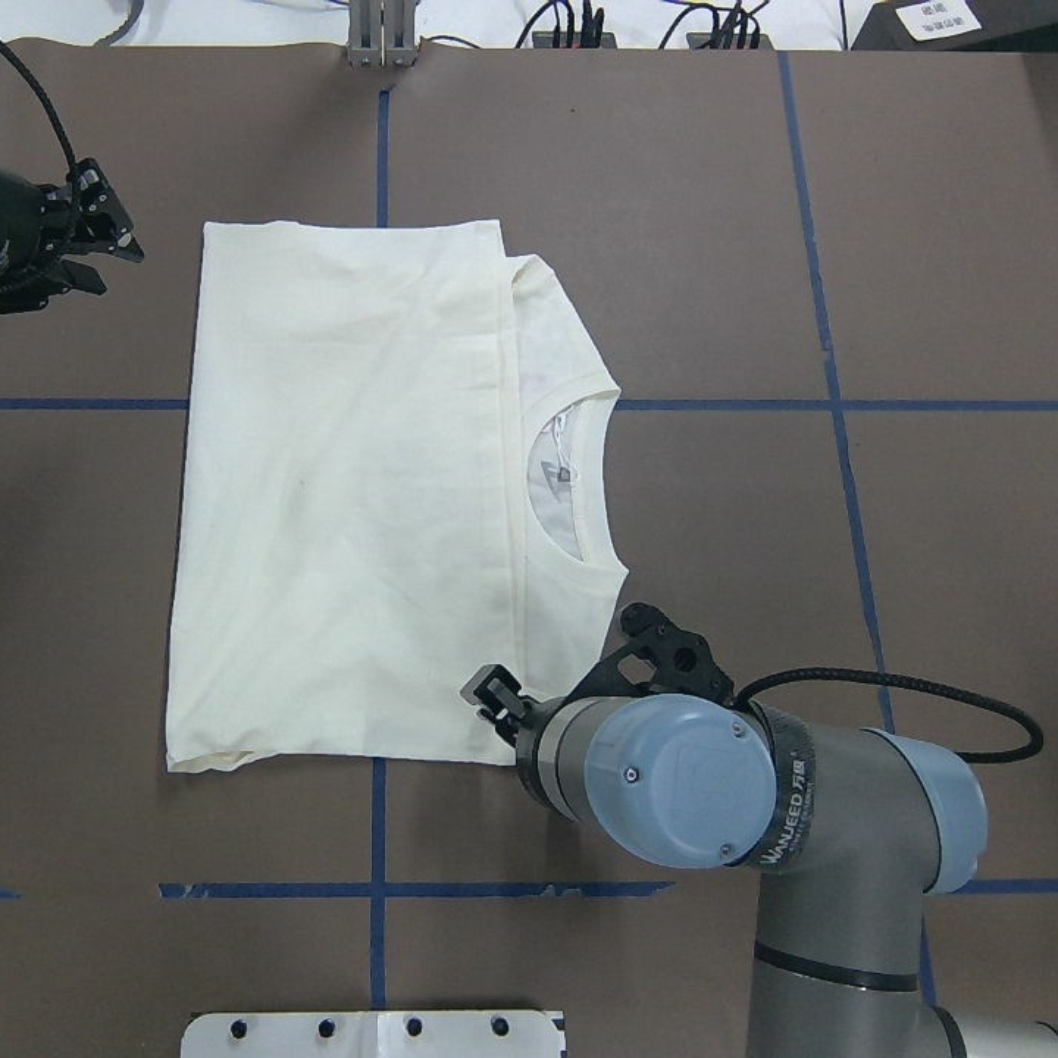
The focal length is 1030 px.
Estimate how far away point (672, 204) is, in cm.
97.9
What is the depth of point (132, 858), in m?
0.764
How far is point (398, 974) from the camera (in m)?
0.738
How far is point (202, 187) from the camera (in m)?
0.978
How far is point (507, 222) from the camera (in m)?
0.969
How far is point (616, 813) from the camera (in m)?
0.471
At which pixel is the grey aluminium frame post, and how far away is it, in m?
(381, 33), 0.994 m
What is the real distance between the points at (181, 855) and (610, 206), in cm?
69.1
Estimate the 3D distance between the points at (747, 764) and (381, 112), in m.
0.778
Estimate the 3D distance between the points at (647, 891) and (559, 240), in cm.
58.0
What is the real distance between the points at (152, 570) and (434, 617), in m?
0.236
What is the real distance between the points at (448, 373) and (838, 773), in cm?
51.3
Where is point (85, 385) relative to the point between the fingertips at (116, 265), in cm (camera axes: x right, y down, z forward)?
-6.5, 7.1, 13.6
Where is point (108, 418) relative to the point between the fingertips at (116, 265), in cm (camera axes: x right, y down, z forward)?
-4.4, 10.0, 12.8
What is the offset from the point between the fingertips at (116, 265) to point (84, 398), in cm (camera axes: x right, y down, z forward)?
-6.6, 8.3, 13.3
